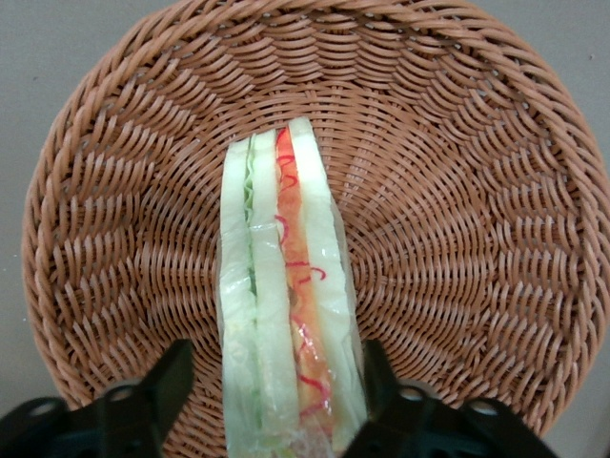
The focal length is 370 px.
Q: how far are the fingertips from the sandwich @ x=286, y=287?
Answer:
Around 4.3 cm
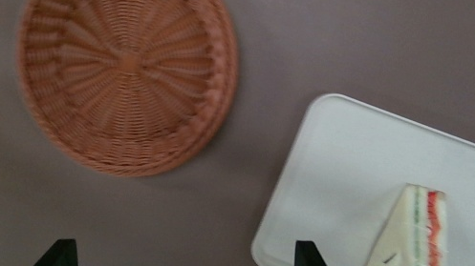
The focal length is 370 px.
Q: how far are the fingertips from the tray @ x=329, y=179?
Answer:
Around 37.0 cm
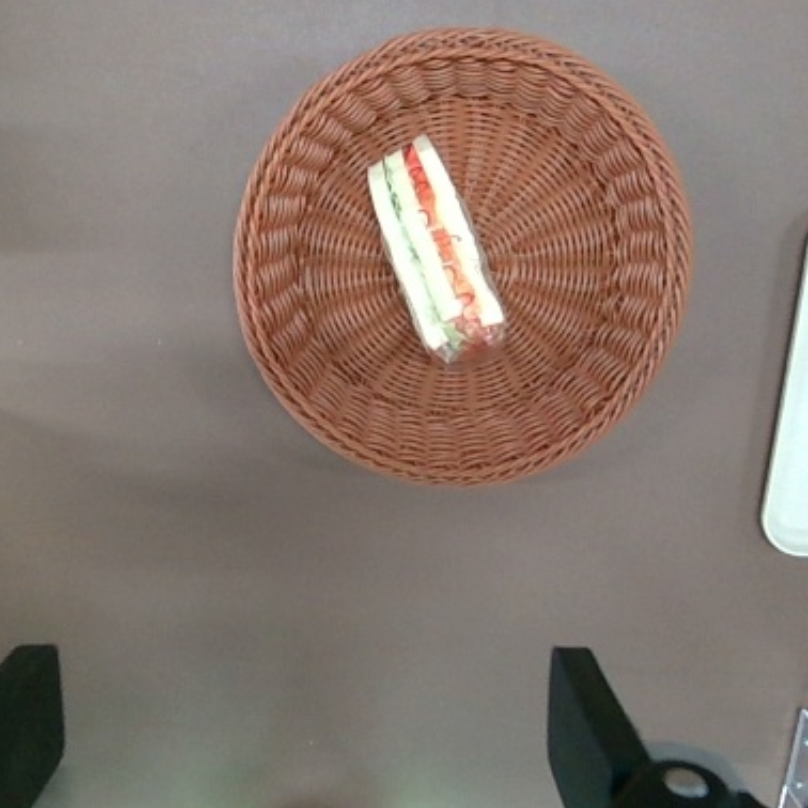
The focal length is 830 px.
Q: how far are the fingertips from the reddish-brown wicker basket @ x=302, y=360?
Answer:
Around 42.1 cm
